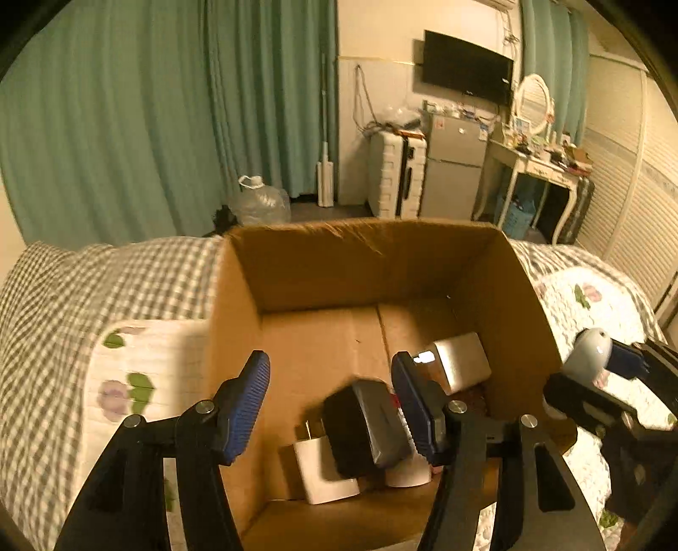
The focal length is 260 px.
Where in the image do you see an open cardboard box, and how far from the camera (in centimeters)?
[365, 259], 19.2 centimeters

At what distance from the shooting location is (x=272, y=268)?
18.4cm

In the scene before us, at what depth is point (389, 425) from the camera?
14.7 centimetres

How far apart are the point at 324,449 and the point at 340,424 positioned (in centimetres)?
2.5

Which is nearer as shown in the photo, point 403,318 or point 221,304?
point 221,304

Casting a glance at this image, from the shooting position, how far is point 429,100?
4.506ft

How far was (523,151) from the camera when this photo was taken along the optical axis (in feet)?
3.89

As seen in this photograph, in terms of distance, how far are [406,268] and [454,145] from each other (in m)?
1.54

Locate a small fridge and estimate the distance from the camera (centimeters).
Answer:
(454, 170), 138.4 centimeters

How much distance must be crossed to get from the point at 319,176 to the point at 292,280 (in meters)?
1.87

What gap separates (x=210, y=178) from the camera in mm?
1603

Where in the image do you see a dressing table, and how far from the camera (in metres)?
(538, 170), 1.180 metres

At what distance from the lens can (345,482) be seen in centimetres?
14.7

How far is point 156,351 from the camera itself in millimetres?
208

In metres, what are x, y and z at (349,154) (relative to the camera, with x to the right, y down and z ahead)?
(0.151, -0.992, 1.726)

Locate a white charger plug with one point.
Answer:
(322, 471)

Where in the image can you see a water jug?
(259, 201)

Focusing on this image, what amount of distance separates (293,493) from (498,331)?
21.7 cm

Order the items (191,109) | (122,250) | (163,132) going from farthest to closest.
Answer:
(191,109)
(163,132)
(122,250)

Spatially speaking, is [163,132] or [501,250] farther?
[163,132]

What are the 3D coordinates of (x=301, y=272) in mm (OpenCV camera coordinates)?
(-21, -13, 193)

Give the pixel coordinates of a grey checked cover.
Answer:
(64, 297)

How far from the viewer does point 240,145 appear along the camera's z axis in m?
1.68
